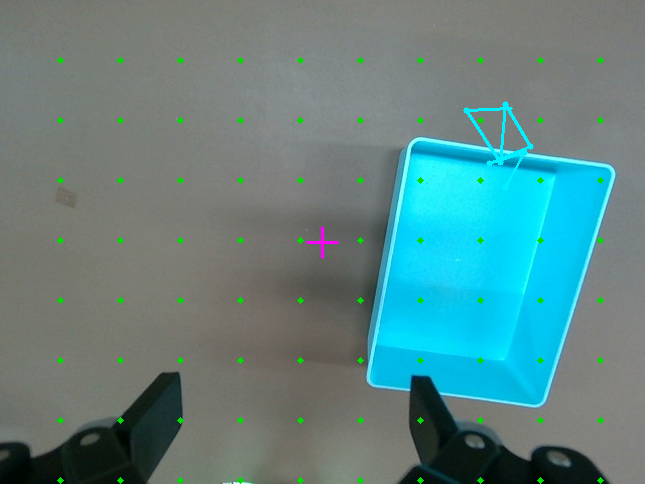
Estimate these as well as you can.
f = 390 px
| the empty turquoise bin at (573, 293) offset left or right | Right 0.32 m. |
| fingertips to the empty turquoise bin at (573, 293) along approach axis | 0.31 m. |
